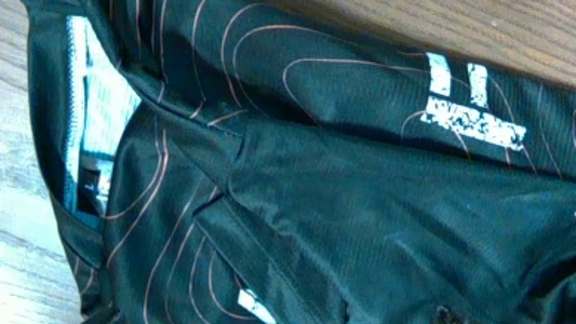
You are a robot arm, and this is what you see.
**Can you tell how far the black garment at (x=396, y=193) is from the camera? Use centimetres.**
21.3 cm

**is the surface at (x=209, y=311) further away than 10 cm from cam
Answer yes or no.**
yes

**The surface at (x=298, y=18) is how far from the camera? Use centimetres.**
19.1 cm

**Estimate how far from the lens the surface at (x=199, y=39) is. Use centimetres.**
19.0 cm

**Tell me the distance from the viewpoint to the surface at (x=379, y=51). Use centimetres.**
19.9 cm

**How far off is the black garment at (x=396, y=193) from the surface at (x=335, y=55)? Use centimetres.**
6.7 cm

